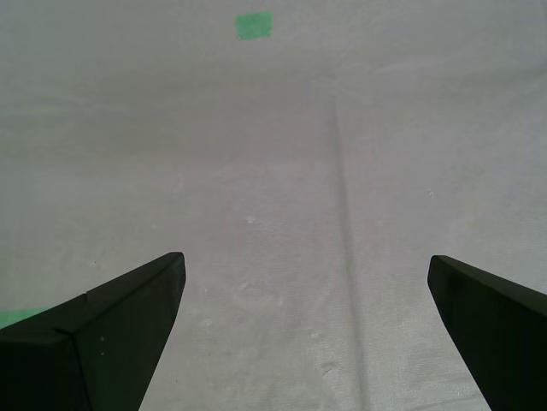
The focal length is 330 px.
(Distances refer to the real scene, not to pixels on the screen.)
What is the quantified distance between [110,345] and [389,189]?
22.2 cm

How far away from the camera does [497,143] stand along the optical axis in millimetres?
253

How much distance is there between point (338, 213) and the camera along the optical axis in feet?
0.816

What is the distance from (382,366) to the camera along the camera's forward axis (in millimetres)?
246

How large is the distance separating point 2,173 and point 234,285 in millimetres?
199

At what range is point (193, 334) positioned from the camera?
0.243m

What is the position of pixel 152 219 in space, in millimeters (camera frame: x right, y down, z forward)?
(-95, 10, 248)

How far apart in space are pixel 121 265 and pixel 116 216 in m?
0.038

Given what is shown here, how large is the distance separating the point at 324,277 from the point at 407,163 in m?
0.108

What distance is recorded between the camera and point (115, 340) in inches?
2.69

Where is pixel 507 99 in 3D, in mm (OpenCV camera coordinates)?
(179, -83, 255)

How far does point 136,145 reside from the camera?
0.827ft

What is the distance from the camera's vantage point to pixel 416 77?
256mm

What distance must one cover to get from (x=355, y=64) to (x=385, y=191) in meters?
0.102

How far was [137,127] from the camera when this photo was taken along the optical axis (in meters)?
0.253

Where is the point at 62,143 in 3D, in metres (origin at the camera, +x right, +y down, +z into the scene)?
(-0.167, -0.049, 0.252)

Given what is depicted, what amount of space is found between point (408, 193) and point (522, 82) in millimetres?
128

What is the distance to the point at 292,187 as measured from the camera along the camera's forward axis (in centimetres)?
25.0
